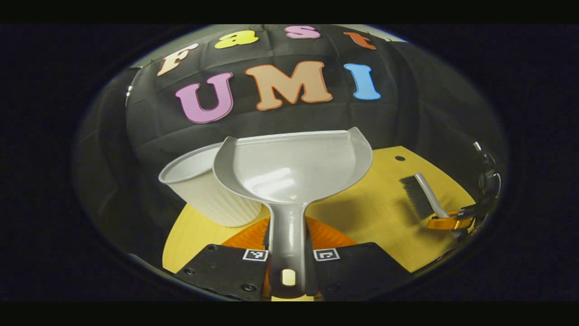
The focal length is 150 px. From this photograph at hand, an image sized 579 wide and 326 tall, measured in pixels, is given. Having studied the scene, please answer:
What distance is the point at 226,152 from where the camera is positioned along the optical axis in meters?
0.18

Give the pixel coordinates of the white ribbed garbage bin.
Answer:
(199, 192)

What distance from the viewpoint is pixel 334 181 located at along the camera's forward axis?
0.509ft

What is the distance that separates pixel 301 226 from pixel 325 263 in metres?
0.05

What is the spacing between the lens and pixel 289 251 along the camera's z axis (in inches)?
3.55

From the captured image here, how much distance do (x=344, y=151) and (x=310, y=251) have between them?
5.68 inches

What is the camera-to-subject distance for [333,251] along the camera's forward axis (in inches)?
2.56

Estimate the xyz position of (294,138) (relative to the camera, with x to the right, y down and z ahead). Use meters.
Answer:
(0.007, -0.040, 0.196)

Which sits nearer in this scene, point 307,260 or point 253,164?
point 307,260

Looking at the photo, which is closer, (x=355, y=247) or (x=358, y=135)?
(x=355, y=247)

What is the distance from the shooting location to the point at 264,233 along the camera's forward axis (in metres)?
0.10

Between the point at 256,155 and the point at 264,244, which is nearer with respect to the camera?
the point at 264,244

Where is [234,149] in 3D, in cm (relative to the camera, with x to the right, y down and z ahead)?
(-7.9, -2.5, 19.7)

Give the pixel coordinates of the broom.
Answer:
[418, 195]

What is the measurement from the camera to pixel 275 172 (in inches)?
6.88

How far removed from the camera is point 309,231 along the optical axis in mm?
99

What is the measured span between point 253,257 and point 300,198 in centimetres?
9.7

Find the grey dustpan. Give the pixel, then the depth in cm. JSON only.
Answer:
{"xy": [294, 165], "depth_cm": 17.7}

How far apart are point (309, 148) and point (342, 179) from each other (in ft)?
0.21

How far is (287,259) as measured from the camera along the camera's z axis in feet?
0.28
